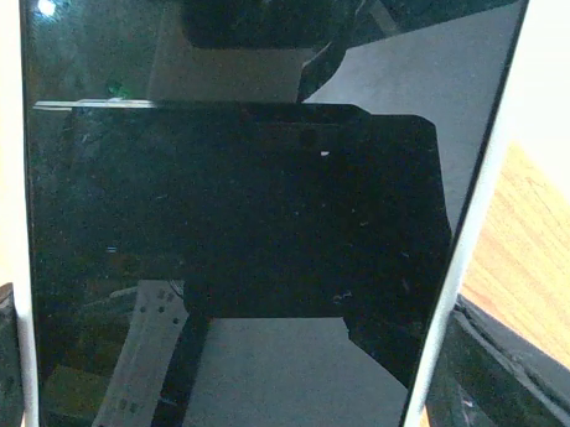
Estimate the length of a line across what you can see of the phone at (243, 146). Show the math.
Physical size ≈ 7.5 cm
Endpoints: (8, 146), (503, 146)
Size in the image = 503 − 8 = 495 px
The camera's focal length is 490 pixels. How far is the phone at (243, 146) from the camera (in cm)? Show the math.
Depth = focal length × physical size / size in the image = 490 × 7.5 / 495 = 7.4 cm
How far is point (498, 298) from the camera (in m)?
0.412
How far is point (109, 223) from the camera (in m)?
0.076
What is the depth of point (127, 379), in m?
0.085
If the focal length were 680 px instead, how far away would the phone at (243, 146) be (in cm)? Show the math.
Depth = focal length × physical size / size in the image = 680 × 7.5 / 495 = 10.3 cm
